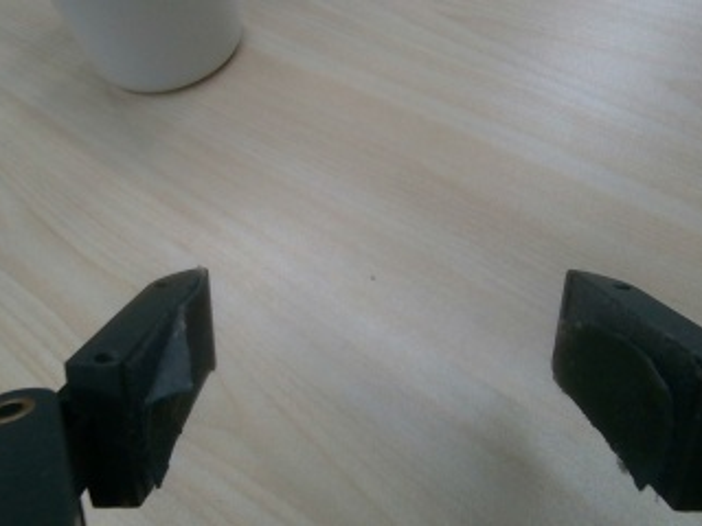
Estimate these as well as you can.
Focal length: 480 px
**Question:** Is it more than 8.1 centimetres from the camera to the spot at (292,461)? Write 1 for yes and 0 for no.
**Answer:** 1

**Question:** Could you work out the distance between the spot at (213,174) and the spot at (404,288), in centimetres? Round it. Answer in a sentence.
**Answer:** The vector from the spot at (213,174) to the spot at (404,288) has a length of 9 centimetres.

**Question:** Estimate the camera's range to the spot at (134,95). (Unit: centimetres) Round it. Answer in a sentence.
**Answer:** The distance from the camera to the spot at (134,95) is 21 centimetres.

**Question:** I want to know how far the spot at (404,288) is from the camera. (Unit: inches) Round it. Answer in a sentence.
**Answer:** Relative to the camera, the spot at (404,288) sits at a depth of 6 inches.

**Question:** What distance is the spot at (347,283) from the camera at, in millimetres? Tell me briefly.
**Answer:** The depth of the spot at (347,283) is 153 millimetres.

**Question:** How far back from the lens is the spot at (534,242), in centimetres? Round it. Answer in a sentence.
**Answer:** The z-distance from the camera to the spot at (534,242) is 15 centimetres.

